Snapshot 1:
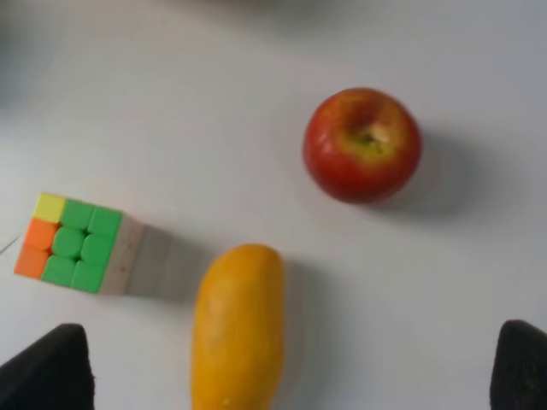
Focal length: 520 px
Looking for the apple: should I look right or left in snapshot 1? right
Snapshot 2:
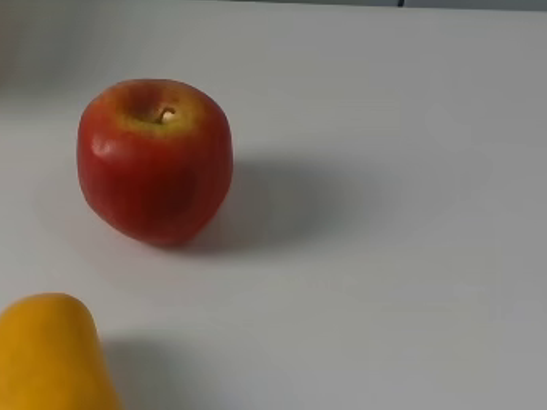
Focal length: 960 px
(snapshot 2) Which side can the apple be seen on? left
